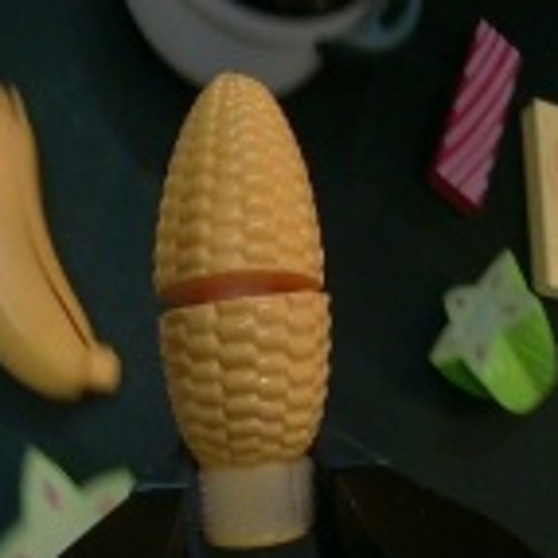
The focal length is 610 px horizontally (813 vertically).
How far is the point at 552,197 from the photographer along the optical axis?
0.315 metres

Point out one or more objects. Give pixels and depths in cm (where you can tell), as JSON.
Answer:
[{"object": "corn", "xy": [243, 267]}, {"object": "banana", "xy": [21, 232], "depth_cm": 21.8}]

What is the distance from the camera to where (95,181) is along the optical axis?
0.847 feet

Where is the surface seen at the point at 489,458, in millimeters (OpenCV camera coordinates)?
(97, 62, 282)

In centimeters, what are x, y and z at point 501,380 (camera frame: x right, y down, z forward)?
(9.1, 3.2, 25.6)

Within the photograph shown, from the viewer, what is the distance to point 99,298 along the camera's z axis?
0.246 meters

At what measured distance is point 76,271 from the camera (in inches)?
9.66

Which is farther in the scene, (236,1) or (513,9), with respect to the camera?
(513,9)

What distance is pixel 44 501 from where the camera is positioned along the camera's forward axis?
212 mm

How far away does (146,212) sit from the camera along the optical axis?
26.1 cm

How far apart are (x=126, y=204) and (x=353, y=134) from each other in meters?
0.113

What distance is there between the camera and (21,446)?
22.2cm

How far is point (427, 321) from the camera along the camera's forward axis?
0.290m

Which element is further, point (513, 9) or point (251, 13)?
point (513, 9)

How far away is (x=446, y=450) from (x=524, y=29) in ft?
0.617

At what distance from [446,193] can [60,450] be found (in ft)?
0.646
